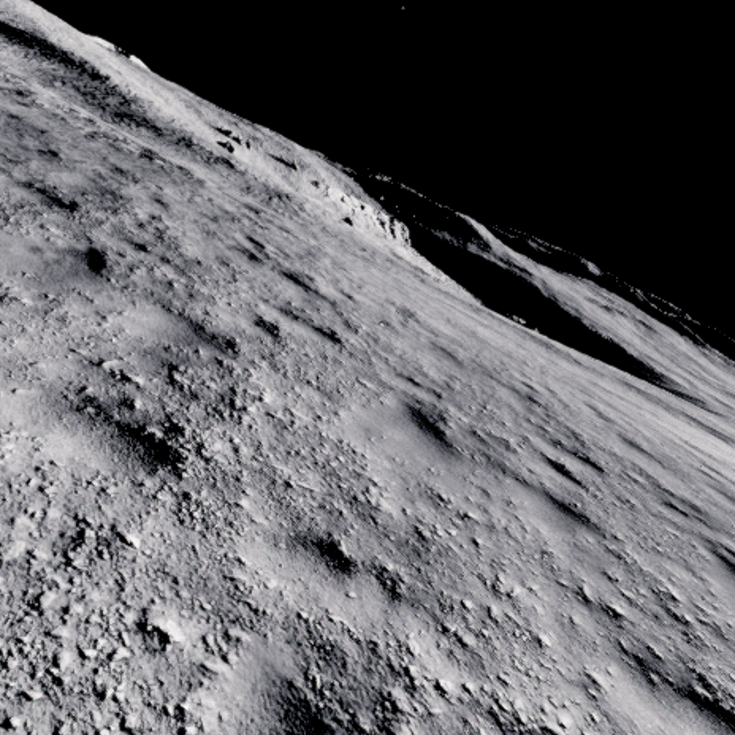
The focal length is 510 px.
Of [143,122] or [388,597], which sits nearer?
[388,597]

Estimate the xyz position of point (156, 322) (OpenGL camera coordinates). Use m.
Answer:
(-2.03, 0.42, -5.20)

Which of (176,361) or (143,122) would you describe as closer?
(176,361)

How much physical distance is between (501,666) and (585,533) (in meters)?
2.46

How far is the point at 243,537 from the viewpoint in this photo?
2.89 m

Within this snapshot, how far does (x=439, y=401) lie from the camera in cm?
663

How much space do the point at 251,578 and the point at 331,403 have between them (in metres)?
2.66

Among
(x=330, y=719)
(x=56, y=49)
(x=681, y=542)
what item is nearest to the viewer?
(x=330, y=719)

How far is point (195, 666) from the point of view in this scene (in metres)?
2.05

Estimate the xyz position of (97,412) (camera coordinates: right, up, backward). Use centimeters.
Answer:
(-174, -31, -348)

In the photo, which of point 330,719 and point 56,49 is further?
point 56,49

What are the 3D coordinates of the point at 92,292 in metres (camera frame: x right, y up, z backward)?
(-2.63, 0.70, -5.26)

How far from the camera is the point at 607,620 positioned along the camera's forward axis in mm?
3494

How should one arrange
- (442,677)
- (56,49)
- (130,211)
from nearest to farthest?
(442,677) < (130,211) < (56,49)

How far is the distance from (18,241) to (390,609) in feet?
17.7

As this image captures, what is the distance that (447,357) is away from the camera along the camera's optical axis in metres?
9.27

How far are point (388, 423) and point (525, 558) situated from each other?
1.97 m

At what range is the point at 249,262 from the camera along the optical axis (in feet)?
30.7

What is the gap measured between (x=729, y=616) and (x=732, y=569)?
139 cm

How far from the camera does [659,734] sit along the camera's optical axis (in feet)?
8.65

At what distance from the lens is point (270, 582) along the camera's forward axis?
8.66 ft

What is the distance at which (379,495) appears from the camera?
12.8ft

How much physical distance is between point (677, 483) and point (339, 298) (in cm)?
678
